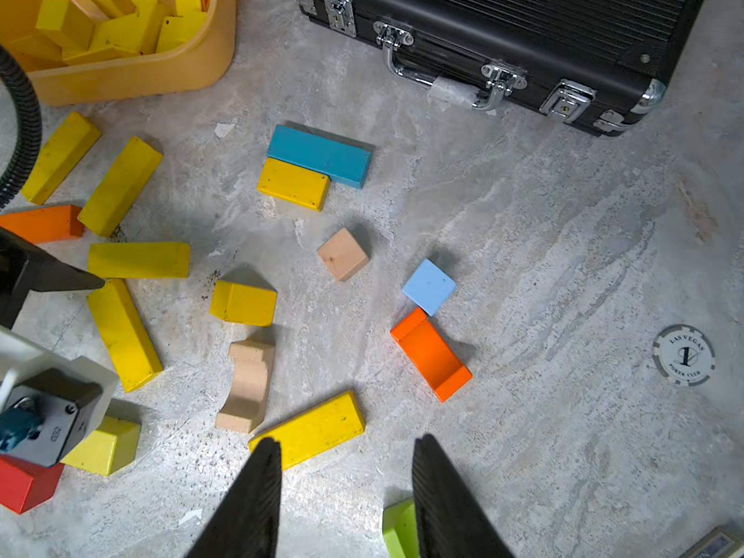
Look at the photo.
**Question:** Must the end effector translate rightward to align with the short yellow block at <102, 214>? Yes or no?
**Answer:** No.

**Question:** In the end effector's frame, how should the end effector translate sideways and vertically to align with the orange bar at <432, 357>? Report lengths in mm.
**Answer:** Right by 75 millimetres; down by 114 millimetres.

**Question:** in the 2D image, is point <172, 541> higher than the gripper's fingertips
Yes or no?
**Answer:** No.

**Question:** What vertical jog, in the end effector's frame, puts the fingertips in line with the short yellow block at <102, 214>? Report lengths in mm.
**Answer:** Down by 38 millimetres.

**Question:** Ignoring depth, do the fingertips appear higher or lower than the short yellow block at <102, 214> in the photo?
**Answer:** Lower.

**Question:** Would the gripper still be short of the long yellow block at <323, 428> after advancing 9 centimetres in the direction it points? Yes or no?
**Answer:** Yes.

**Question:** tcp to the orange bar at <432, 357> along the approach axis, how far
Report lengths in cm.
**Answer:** 16.1 centimetres.

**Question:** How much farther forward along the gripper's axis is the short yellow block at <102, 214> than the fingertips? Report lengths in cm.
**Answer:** 25.0 centimetres.

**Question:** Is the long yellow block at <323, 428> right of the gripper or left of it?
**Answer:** Left.

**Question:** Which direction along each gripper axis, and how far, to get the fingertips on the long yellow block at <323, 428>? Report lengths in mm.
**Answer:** Left by 10 millimetres; down by 158 millimetres; forward by 135 millimetres.

